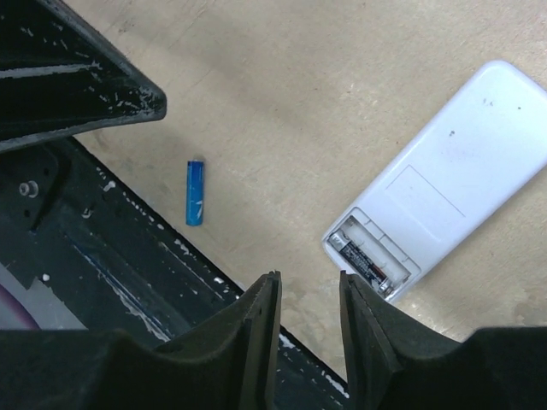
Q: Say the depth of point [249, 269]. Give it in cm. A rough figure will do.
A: approx. 25 centimeters
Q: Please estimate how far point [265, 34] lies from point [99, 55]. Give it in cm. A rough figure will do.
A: approx. 12 centimeters
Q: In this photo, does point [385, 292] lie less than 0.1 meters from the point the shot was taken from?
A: no
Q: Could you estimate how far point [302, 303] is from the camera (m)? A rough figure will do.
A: approx. 0.23 meters
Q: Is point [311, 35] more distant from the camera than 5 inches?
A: yes
